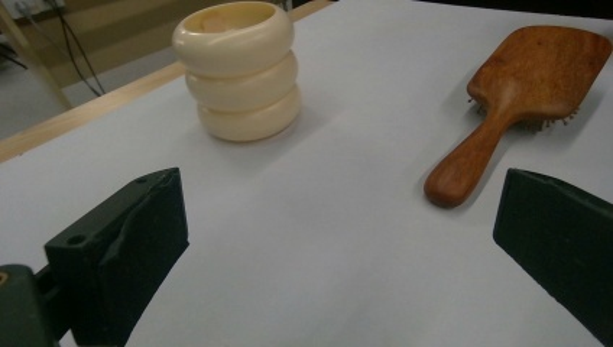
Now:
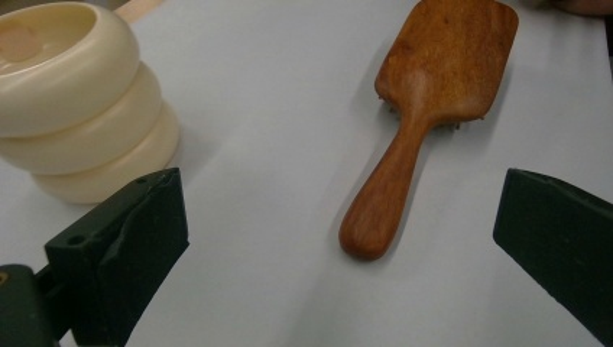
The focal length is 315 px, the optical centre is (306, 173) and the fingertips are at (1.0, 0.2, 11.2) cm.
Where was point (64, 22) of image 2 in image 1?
[245, 16]
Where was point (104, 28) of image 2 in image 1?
[278, 18]
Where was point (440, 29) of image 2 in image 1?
[532, 49]
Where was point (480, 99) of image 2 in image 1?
[565, 102]
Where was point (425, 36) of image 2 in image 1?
[518, 53]
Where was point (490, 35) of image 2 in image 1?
[581, 56]
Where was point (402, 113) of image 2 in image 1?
[489, 107]
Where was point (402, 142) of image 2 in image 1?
[487, 126]
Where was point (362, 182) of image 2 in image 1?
[448, 153]
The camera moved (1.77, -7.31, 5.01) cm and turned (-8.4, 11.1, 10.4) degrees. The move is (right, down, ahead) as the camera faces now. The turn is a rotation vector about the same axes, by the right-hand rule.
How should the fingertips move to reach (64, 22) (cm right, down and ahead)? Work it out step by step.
In image 1: (245, 16)
Lens distortion: small
Corrected for the turn = (245, 16) rotated by (8.4, -11.1, -10.4) degrees = (132, -39)
Shift in x = 132 - 64 = 68 px
Pixels from centre = 132 - 306 = -174 px
Depth = (focal length × move right - pixels from centre × move ahead) / shift = (315 × 1.77 - (-174) × 5.01) / 68 = (557.55 - (-871.74)) / 68 = 1429.29 / 68 = 21.0 cm
Right of the camera ≈ -16.3 cm
Down from the camera ≈ -10.2 cm
Offset = (right, down, depth) - fingertips = (-16.3, -10.2, 21.0) - (1.0, 0.2, 11.2) = (-17.3, -10.4, 9.8) cm
Between the fingers? no
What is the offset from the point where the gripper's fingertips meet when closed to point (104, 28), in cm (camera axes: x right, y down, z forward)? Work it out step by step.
In image 1: (278, 18)
Lens distortion: small
Corrected for the turn = (278, 18) rotated by (8.4, -11.1, -10.4) degrees = (173, -39)
Shift in x = 173 - 104 = 69 px
Pixels from centre = 173 - 306 = -133 px
Depth = (focal length × move right - pixels from centre × move ahead) / shift = (315 × 1.77 - (-133) × 5.01) / 69 = (557.55 - (-666.33)) / 69 = 1223.88 / 69 = 17.7 cm
Right of the camera ≈ -11.5 cm
Down from the camera ≈ -8.3 cm
Offset = (right, down, depth) - fingertips = (-11.5, -8.3, 17.7) - (1.0, 0.2, 11.2) = (-12.5, -8.5, 6.5) cm
Between the fingers? no
